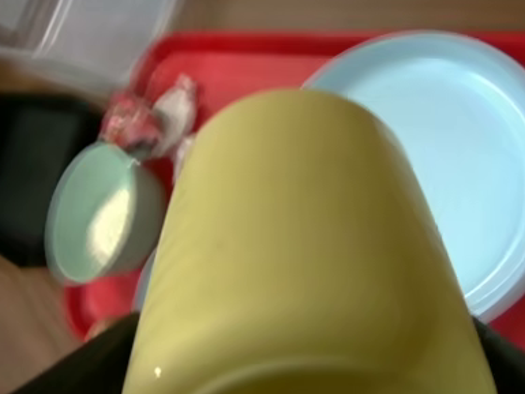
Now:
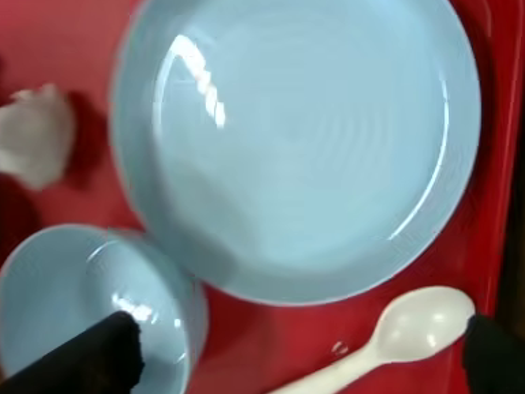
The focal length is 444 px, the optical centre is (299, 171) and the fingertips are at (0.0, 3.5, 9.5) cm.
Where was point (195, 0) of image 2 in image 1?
[347, 84]
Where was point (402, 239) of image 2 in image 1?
[477, 296]
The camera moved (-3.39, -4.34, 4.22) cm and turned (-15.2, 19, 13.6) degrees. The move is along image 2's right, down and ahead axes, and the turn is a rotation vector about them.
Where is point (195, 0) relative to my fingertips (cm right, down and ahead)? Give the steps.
In image 1: (347, 84)
Lens distortion: small
Corrected for the turn = (347, 84) rotated by (15.2, -19, -13.6) degrees = (155, -44)
Parallax in y = -44 - 0 = -44 px
Pixels from centre = -44 - 171 = -215 px
Depth = (focal length · move down - pixels from centre · move ahead) / parallax = (444 · (-4.34) - (-215) · 4.22) / (-44) = (-1926.96 - (-907.3)) / (-44) = -1019.66 / (-44) = 23.2 cm
Right of the camera = (x - centre x) · depth / focal length = (195 - 299) · 23.2 / 444 = -5.4 cm
Down from the camera = (y - centre y) · depth / focal length = (0 - 171) · 23.2 / 444 = -8.9 cm
Offset = (right, down, depth) - fingertips = (-5.4, -8.9, 23.2) - (0.0, 3.5, 9.5) = (-5.4, -12.4, 13.7) cm
Between the fingers? no
